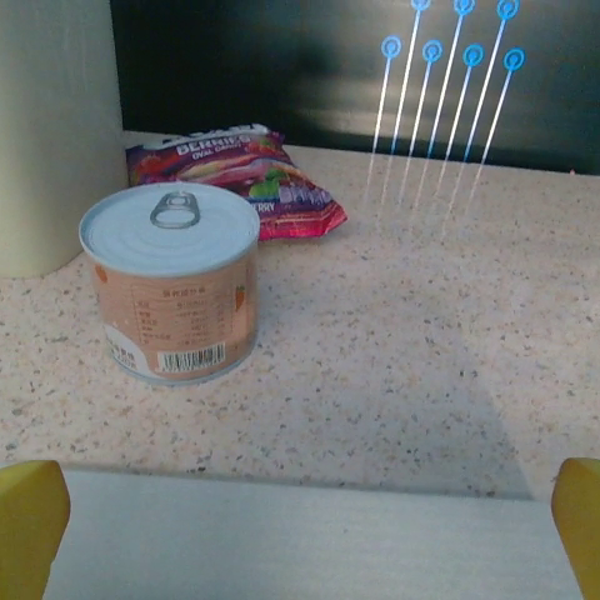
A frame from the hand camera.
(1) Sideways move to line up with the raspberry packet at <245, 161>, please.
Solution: 41 millimeters left to line up with the raspberry packet at <245, 161>.
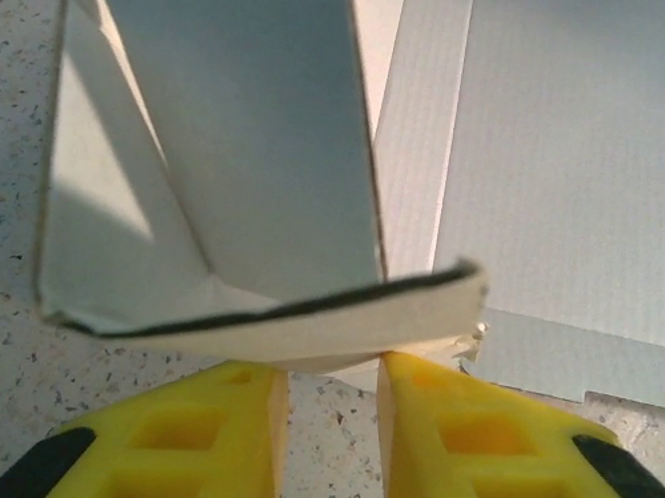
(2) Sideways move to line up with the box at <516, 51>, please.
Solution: 75 millimeters right to line up with the box at <516, 51>.
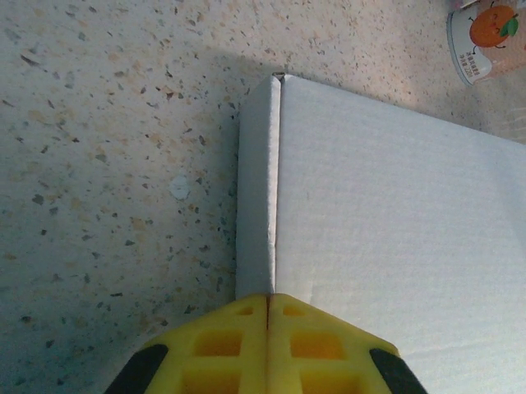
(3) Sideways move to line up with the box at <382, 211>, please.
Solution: 43 millimeters right to line up with the box at <382, 211>.
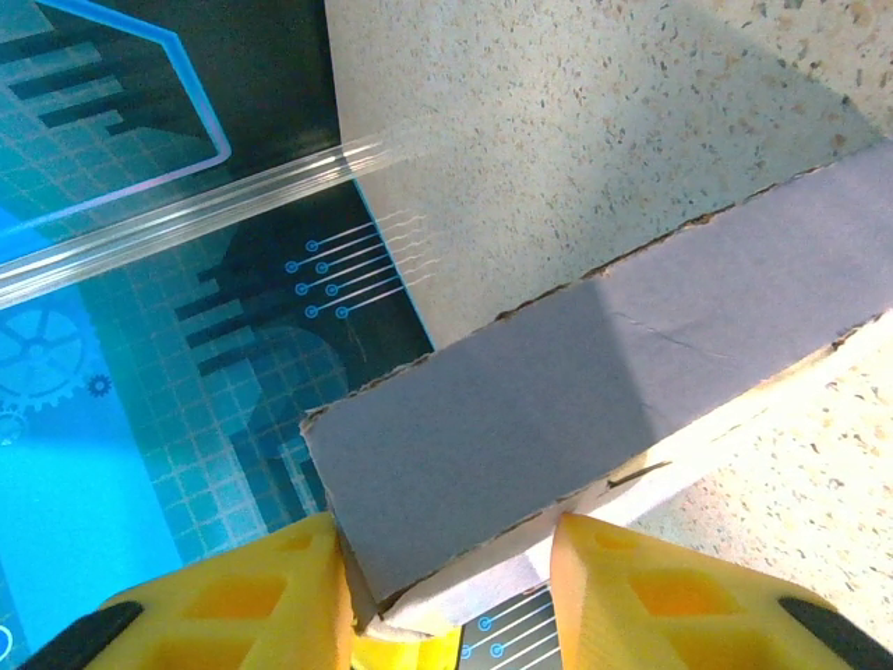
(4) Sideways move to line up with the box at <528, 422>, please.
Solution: 11 millimeters right to line up with the box at <528, 422>.
